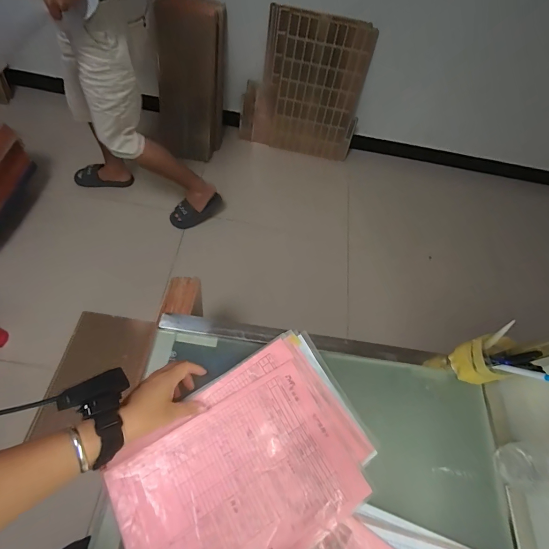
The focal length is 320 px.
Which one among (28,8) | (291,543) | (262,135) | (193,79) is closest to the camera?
(291,543)

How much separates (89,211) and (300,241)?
1.196m

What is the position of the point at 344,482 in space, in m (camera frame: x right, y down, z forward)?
(0.098, 0.290, 0.447)

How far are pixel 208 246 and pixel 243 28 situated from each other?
105.5cm

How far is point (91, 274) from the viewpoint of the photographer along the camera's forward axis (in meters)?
1.505

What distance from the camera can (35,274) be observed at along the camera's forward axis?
1.416 m

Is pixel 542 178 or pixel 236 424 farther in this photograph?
pixel 542 178

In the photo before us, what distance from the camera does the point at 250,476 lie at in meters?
0.447

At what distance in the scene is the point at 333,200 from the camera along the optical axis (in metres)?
2.054

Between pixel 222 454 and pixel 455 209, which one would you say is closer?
pixel 222 454

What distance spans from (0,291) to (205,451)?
1.376m

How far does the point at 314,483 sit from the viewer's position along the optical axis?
445 mm

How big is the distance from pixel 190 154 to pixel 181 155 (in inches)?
2.18

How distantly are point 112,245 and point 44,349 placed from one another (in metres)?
0.554

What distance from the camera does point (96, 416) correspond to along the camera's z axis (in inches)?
14.29

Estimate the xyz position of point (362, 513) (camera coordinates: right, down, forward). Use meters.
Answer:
(0.121, 0.329, 0.441)

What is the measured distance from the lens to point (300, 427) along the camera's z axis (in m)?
0.483

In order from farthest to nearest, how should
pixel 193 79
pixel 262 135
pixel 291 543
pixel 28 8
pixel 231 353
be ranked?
1. pixel 262 135
2. pixel 193 79
3. pixel 28 8
4. pixel 231 353
5. pixel 291 543

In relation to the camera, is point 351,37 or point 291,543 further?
point 351,37

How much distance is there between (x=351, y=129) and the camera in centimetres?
180.2

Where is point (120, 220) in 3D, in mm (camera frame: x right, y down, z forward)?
(-773, -272, 1616)

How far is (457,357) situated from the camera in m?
0.548

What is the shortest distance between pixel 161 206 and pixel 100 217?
298mm
